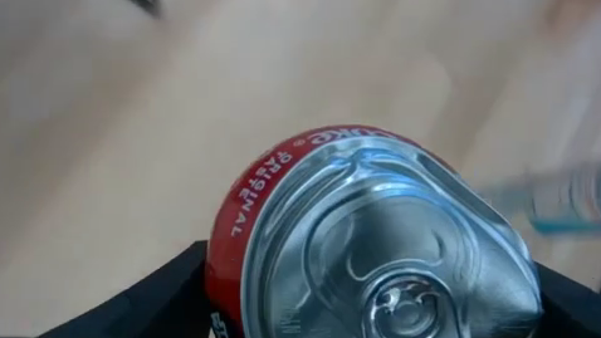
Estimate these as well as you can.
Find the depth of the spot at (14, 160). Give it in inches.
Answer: The spot at (14, 160) sits about 12.6 in away.
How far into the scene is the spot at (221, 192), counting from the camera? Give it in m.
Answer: About 0.349 m from the camera.
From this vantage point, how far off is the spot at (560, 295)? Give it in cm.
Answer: The depth is 7.1 cm.
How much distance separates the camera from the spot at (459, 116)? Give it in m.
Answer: I'd estimate 0.415 m.
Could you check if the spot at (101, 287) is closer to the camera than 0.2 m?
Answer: no
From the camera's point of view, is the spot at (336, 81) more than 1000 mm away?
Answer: no
